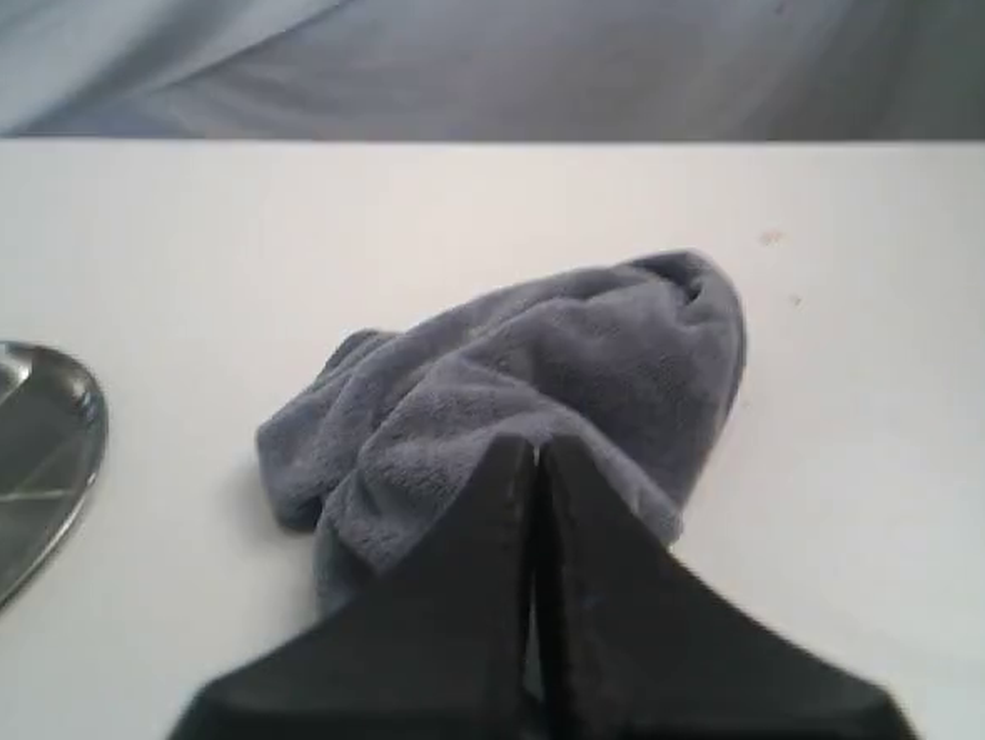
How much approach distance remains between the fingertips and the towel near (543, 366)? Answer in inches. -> About 11.4 in, forward only.
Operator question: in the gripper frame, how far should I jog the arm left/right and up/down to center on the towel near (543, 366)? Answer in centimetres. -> Go 1.1 cm right and 10.5 cm down.
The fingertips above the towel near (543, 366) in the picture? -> No.
